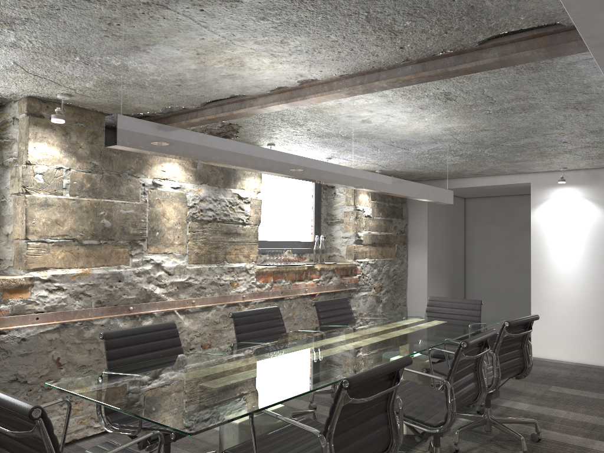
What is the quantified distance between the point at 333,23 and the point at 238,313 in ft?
6.56

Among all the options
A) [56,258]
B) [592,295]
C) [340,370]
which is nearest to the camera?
[340,370]

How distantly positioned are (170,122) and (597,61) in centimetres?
256

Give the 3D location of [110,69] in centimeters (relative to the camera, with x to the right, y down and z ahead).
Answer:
(-97, -79, 263)

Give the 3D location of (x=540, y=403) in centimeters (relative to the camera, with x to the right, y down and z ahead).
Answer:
(195, 145, 427)

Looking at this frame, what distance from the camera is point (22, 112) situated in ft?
10.3

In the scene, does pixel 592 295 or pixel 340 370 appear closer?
pixel 340 370

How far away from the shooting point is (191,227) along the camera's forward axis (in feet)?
13.4

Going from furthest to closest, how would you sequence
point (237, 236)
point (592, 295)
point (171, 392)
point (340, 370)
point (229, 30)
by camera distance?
point (592, 295), point (237, 236), point (340, 370), point (229, 30), point (171, 392)

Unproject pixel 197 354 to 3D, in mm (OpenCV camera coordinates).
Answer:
(-536, 658, 2695)

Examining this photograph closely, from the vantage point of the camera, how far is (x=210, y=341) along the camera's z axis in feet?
13.9

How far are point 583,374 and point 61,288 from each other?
16.1 feet

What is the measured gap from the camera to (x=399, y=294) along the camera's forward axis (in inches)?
272

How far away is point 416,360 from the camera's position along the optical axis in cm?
362

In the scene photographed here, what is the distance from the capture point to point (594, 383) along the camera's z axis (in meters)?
4.94

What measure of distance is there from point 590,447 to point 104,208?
3526 mm

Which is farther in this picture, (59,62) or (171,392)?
(59,62)

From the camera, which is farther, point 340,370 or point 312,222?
point 312,222

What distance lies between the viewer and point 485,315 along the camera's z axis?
7.78 metres

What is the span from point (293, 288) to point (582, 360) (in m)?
3.36

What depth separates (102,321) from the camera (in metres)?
3.48

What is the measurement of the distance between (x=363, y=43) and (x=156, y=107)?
1.64 metres

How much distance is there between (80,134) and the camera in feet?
11.1
